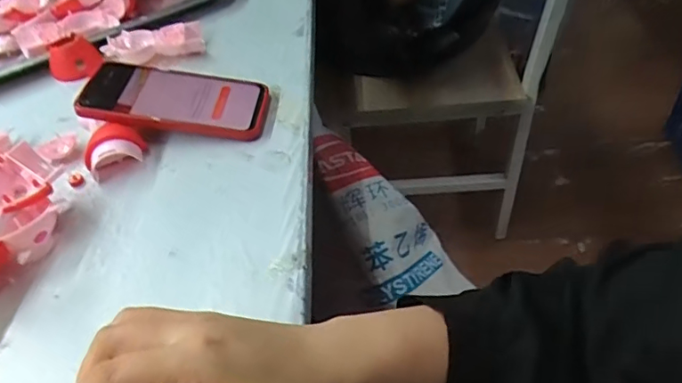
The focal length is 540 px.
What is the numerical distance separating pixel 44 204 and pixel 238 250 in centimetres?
17.0

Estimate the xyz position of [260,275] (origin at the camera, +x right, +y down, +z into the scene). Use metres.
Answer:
(-0.058, 0.061, 0.392)

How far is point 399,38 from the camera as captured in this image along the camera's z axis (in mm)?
917

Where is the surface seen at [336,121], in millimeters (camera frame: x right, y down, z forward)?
(-10, -136, 1060)

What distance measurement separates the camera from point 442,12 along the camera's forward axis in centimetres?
86.0

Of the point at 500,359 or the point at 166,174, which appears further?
the point at 166,174

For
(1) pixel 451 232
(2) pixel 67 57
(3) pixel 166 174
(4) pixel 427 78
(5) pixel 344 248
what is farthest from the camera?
(1) pixel 451 232

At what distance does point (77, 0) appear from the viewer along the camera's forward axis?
62.7 centimetres

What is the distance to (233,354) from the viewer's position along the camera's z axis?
259mm

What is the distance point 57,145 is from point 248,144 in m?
0.18

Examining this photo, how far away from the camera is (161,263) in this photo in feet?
1.33

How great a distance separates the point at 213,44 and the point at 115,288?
0.32 meters

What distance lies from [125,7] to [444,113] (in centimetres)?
55.4

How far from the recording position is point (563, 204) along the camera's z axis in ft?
4.37

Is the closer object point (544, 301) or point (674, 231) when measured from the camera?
point (544, 301)

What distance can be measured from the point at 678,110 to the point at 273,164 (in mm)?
1278

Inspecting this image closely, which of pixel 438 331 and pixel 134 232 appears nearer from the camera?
pixel 438 331

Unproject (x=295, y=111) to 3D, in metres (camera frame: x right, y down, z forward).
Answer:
(-0.043, -0.075, 0.513)

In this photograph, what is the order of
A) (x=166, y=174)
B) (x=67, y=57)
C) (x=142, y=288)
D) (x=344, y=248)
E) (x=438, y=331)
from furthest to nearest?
(x=344, y=248)
(x=67, y=57)
(x=166, y=174)
(x=142, y=288)
(x=438, y=331)

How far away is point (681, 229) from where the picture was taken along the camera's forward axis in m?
1.24

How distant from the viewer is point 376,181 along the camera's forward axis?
0.86 meters

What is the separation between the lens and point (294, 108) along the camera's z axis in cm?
51.5
